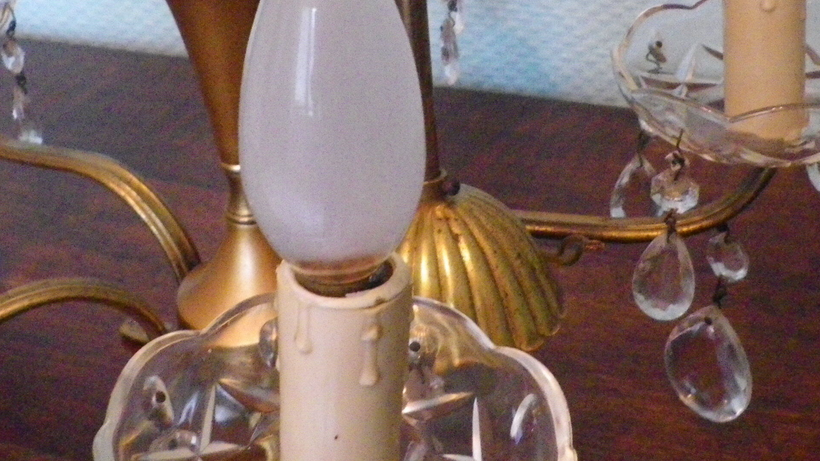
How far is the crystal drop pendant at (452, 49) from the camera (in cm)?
60.8
